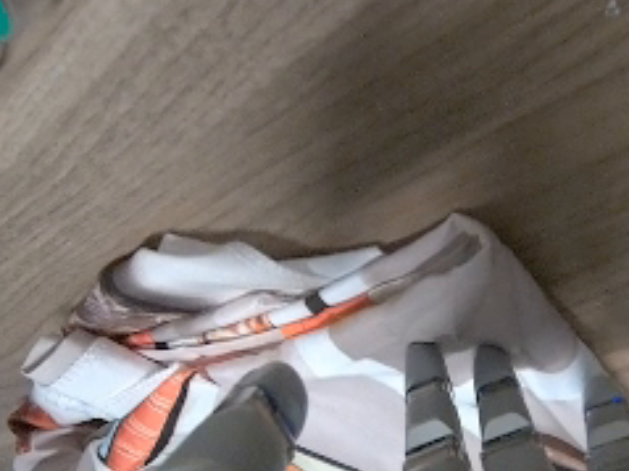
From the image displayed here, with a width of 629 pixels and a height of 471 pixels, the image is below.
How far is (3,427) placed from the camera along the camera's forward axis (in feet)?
1.37

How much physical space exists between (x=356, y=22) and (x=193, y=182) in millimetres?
78

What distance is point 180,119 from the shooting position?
184mm

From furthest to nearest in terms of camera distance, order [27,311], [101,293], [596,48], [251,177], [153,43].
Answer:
[27,311], [101,293], [251,177], [153,43], [596,48]

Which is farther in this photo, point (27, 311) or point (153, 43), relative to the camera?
point (27, 311)

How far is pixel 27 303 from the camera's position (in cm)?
28.4

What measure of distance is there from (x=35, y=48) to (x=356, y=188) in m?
0.09

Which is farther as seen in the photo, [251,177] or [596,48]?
[251,177]

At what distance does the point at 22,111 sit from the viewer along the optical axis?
0.653 feet

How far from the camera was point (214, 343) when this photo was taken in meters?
0.23

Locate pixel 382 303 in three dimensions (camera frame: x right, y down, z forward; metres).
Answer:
(0.023, 0.020, 0.186)

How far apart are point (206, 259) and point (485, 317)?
0.10m

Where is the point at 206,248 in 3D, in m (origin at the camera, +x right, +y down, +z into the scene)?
(-0.035, 0.006, 0.216)

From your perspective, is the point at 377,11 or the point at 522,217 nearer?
the point at 377,11

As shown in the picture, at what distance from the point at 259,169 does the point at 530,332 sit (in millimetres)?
94

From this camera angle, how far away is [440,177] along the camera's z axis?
0.17 meters

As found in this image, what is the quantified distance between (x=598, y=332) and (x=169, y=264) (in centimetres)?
15.5

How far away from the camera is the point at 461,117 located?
15.5cm

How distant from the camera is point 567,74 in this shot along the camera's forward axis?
0.454 feet

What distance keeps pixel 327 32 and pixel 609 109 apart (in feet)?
0.23

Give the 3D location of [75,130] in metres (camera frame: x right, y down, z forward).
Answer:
(-0.068, -0.026, 0.198)

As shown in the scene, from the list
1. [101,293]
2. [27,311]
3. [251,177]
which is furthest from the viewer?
[27,311]

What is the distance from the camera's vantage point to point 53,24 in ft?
0.57
